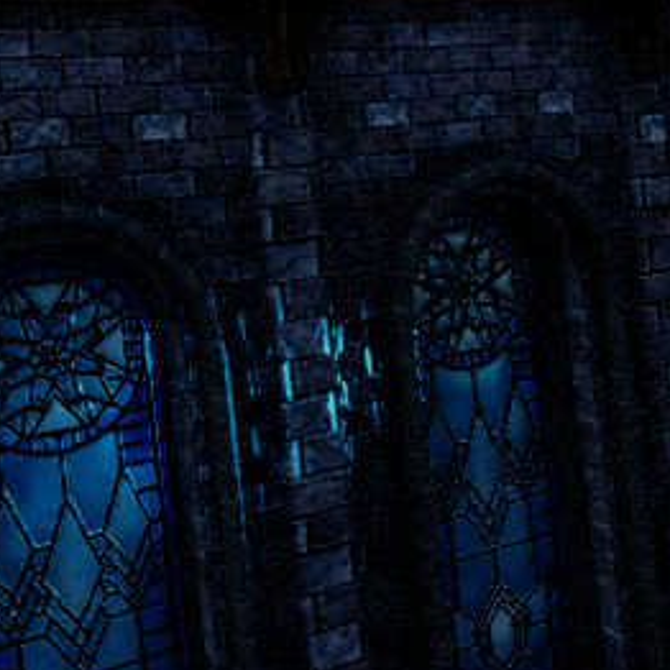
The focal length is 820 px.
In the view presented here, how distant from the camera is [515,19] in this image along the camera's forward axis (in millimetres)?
5773

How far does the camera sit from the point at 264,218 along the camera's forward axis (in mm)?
5066

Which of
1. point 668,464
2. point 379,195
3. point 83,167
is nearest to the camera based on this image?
point 83,167

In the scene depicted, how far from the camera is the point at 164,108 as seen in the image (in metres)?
4.80

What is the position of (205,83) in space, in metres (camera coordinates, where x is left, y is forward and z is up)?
(0.81, 4.89, 1.58)

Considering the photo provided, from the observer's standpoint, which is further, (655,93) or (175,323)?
(655,93)

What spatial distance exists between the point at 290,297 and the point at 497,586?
2.93 meters

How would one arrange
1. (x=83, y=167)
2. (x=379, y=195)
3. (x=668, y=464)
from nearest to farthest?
(x=83, y=167), (x=379, y=195), (x=668, y=464)

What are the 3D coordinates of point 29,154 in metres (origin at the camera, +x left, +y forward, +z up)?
(1.76, 4.52, 1.04)

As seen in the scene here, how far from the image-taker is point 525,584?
671 centimetres

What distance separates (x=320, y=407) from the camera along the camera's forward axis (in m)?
5.35

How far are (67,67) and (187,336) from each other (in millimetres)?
1739

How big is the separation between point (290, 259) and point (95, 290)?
124cm

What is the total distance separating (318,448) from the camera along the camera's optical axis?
211 inches

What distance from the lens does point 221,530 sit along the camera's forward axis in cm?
505

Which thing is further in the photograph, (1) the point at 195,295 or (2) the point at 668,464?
(2) the point at 668,464

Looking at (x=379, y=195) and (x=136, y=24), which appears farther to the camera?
(x=379, y=195)

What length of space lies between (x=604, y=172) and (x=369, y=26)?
7.23ft

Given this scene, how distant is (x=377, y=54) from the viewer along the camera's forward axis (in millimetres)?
5345

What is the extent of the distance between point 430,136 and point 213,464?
8.53 feet

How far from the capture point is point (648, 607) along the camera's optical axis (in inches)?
251

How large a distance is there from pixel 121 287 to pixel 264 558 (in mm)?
1907

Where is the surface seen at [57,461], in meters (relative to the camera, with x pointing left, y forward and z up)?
(1.71, 5.17, -0.74)
